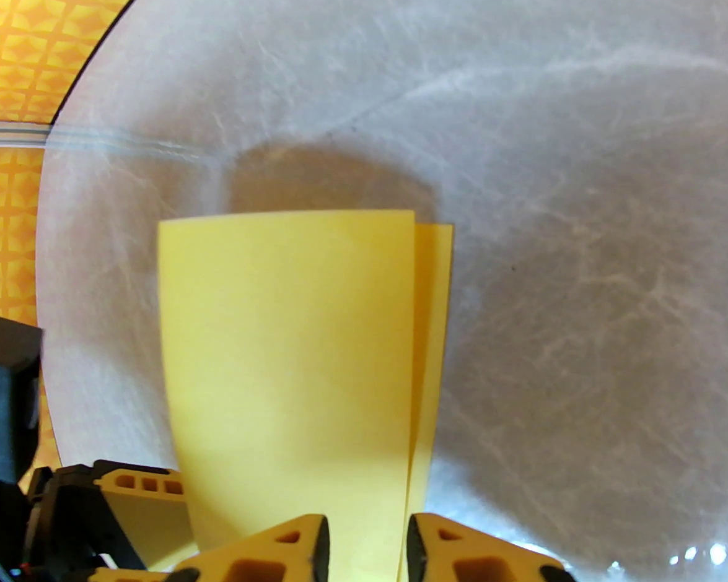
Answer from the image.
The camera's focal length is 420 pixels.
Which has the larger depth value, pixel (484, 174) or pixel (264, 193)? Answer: Pixel (264, 193) lies farther out.
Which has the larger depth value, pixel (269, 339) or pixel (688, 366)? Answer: Pixel (269, 339) lies farther out.
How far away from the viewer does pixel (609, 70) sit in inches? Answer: About 2.8 inches from the camera.
